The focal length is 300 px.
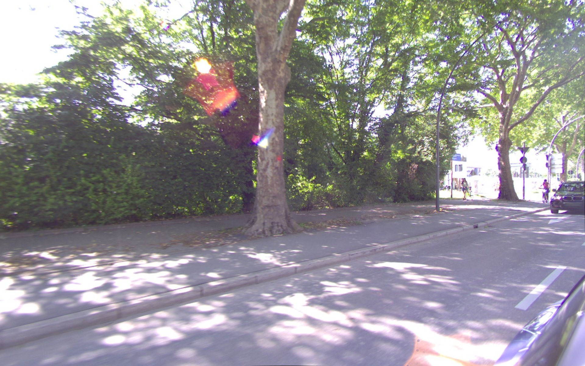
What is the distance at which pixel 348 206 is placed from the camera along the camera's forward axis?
1602cm

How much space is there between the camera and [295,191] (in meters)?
14.8

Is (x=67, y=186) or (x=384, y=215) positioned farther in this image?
(x=384, y=215)

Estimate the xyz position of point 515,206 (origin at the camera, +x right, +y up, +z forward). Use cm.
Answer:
(1379, -155, 1842)

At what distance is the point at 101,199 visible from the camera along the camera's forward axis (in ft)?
27.8

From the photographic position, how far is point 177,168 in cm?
968

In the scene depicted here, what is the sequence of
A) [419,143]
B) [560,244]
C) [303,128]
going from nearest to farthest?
[560,244]
[303,128]
[419,143]

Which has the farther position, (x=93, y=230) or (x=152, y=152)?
(x=152, y=152)

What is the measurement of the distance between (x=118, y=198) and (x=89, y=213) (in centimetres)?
81

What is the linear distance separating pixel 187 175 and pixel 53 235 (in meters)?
3.78

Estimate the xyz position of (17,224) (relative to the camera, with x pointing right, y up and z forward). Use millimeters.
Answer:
(-6825, -1082, 7607)

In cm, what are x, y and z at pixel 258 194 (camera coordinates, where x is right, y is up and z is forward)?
(-78, -38, 789)

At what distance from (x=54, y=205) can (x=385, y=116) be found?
16.2m

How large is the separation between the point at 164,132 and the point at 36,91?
351 centimetres

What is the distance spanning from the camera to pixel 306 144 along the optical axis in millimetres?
13698

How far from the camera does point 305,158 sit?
46.1 feet

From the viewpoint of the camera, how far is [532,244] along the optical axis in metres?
7.53

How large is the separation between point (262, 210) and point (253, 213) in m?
0.62

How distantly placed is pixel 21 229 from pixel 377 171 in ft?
51.6

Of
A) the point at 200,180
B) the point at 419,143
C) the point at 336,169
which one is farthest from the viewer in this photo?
the point at 419,143

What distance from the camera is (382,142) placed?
59.3ft

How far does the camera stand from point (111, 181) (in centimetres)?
866
